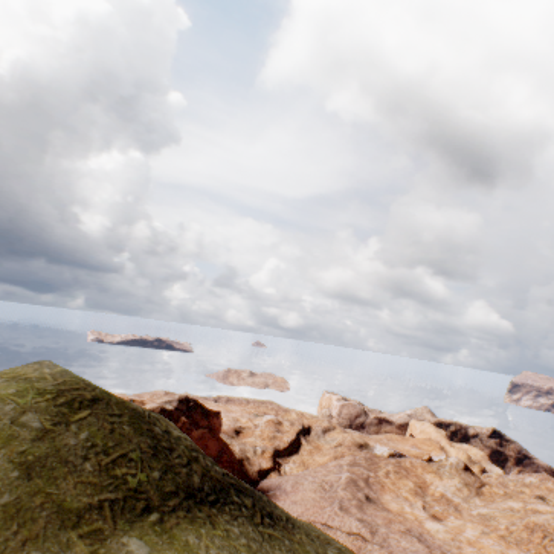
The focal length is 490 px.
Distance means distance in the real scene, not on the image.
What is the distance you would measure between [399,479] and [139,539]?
38.5 m

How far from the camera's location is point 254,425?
222ft

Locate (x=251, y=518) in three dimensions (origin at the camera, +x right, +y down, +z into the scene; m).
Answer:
(-1.27, 12.65, 24.20)

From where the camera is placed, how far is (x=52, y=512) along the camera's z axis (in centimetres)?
1753

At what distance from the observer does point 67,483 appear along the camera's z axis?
19.1 metres

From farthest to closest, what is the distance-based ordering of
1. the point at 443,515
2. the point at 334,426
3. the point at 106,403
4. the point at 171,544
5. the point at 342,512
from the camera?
the point at 334,426
the point at 443,515
the point at 342,512
the point at 106,403
the point at 171,544

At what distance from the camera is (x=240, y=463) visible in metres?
50.2

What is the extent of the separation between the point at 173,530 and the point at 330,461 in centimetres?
4056

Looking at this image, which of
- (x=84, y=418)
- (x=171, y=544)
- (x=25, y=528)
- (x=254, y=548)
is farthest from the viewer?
(x=84, y=418)

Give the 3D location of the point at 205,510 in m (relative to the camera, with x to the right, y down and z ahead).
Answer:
(-3.28, 11.15, 22.14)

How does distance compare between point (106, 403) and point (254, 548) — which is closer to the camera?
point (254, 548)

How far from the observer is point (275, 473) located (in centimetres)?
5422

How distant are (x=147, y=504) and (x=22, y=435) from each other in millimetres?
5898

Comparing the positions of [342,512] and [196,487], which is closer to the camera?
[196,487]

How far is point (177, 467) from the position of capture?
936 inches

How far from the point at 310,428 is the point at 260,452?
16000 millimetres

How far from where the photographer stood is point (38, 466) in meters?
19.2

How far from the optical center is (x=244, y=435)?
6414 cm

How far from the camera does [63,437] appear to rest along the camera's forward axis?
69.7 ft

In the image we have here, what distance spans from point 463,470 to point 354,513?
23156 millimetres

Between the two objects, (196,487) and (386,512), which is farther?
(386,512)

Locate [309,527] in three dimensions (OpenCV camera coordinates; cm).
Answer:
(237, 1828, 3347)

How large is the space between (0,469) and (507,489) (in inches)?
2247
